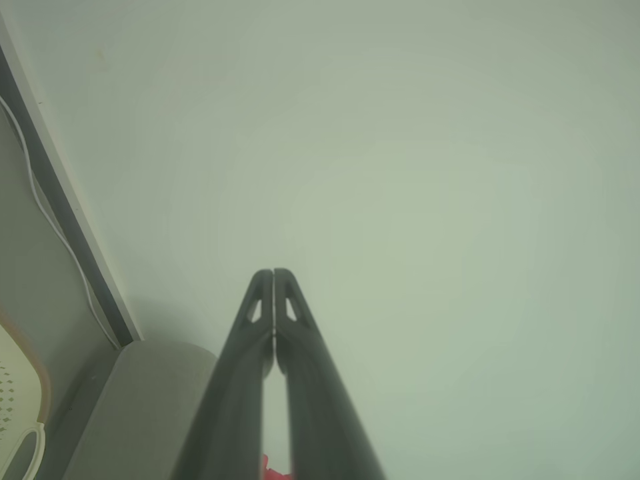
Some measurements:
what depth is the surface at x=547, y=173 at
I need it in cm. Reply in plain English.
That's 66 centimeters.
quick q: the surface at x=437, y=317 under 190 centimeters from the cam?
Yes.
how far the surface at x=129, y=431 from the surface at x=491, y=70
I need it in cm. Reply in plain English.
It comes to 88 centimeters.
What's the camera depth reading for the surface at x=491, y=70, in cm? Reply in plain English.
Maybe 56 centimeters.
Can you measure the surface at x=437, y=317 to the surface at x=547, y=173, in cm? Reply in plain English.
40 centimeters
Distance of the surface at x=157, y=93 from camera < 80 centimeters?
Yes.
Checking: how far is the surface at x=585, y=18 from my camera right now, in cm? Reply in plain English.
Its depth is about 53 centimeters.
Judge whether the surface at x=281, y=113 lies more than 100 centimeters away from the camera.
No.
